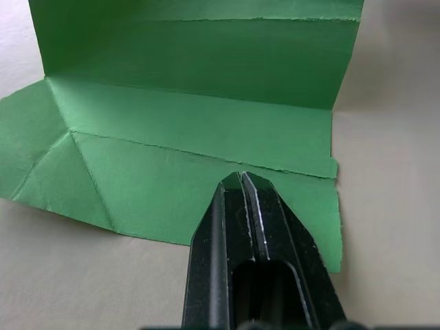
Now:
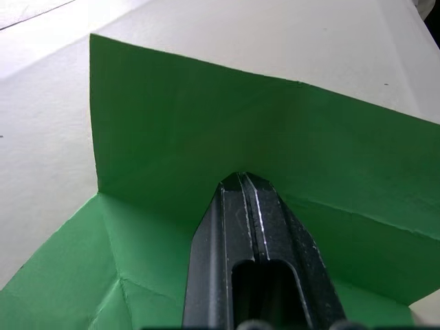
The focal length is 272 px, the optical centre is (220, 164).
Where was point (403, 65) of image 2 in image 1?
out of view
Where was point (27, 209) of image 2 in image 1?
out of view
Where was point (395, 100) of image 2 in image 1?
out of view
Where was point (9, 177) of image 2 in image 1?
out of view
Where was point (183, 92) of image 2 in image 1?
out of view
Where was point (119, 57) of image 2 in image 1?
out of view
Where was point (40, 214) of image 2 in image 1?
out of view
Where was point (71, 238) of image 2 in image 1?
[20, 115]
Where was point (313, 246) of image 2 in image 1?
on the gripper
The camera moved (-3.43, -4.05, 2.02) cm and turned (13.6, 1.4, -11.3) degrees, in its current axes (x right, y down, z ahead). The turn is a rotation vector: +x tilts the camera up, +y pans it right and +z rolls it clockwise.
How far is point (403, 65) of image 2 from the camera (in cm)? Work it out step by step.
Same point in image 1: out of view, so can't triangulate
Depth ≈ 25.0 cm
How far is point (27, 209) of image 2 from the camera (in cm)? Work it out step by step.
Same point in image 1: out of view, so can't triangulate
Depth ≈ 11.7 cm
